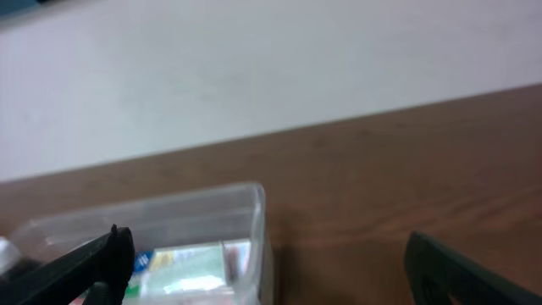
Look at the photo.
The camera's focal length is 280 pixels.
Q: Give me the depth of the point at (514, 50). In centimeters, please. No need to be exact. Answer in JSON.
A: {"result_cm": 48}
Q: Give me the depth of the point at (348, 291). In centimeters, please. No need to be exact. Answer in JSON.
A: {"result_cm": 28}
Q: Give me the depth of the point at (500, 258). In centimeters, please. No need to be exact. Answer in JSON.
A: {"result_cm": 26}
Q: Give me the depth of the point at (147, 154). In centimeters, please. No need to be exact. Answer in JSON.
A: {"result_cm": 69}
